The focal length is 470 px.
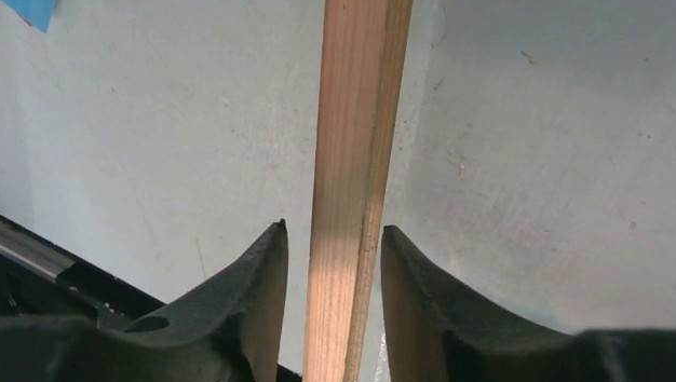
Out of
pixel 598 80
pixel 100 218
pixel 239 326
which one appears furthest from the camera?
pixel 100 218

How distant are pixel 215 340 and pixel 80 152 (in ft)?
0.95

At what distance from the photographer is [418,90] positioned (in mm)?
204

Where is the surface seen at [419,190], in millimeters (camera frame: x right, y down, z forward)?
(39, 0, 226)

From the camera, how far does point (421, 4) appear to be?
0.618ft

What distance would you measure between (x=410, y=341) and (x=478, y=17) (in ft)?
0.46

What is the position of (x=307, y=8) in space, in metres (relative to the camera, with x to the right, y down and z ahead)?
(-0.014, -0.082, 0.207)

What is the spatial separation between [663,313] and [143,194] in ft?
0.96

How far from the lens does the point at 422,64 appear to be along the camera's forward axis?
0.20m

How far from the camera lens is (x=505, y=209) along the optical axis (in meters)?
0.21

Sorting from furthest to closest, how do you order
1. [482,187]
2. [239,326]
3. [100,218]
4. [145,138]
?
[100,218] → [145,138] → [482,187] → [239,326]

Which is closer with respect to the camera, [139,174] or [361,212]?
[361,212]

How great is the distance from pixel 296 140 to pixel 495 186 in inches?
3.92

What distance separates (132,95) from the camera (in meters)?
0.27

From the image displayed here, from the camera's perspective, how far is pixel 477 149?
0.21 metres

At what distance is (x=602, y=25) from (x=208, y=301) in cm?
16.8

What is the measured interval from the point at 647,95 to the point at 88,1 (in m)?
0.27

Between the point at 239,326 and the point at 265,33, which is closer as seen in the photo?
the point at 239,326

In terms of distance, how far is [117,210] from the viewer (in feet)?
1.03

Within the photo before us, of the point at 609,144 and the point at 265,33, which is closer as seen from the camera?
the point at 609,144

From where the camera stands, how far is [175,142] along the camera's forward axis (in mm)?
270

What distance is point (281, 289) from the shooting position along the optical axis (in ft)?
0.42

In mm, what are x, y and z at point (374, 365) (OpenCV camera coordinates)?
(22, 108, 291)
